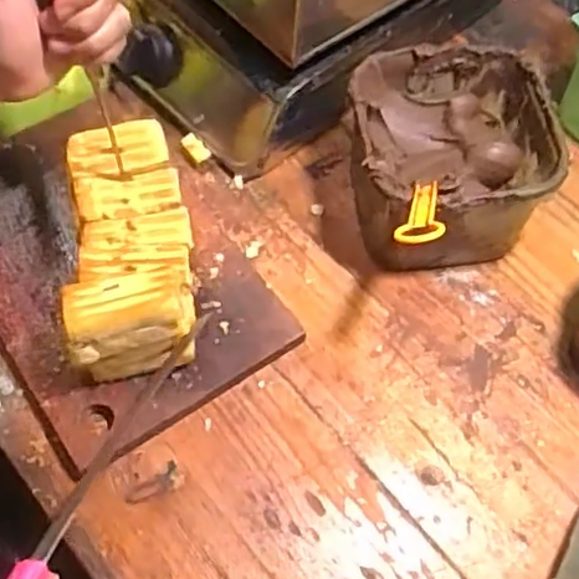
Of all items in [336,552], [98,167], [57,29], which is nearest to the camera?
[57,29]

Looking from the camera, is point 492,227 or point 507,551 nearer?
point 507,551

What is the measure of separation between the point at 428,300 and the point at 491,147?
4.98 inches

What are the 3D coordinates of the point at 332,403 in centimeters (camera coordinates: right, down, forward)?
(3.2, 8.4, 53.5)

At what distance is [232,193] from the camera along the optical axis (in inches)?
25.07

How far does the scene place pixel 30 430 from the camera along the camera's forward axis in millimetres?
520

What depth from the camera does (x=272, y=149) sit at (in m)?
0.65

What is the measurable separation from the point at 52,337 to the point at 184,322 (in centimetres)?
12.1

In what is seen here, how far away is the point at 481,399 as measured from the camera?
0.54 meters

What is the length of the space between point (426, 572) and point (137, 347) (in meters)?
0.24

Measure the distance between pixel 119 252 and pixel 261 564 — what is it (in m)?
0.23

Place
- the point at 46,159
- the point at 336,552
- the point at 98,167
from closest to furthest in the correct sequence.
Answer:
1. the point at 336,552
2. the point at 98,167
3. the point at 46,159

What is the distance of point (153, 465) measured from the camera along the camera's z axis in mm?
511

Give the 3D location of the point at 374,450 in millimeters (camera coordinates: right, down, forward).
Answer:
(61, 115, 519)

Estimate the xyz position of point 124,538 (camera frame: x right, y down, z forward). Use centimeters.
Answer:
(-11.0, 16.7, 48.0)

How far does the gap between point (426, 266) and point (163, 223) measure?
21.6 cm

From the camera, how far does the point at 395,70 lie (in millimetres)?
586

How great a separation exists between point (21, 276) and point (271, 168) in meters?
0.23

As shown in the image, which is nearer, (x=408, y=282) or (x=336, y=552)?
(x=336, y=552)

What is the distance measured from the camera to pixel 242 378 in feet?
1.78

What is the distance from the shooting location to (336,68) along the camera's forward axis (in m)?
0.61

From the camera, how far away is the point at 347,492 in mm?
503

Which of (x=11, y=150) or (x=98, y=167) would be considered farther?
(x=11, y=150)
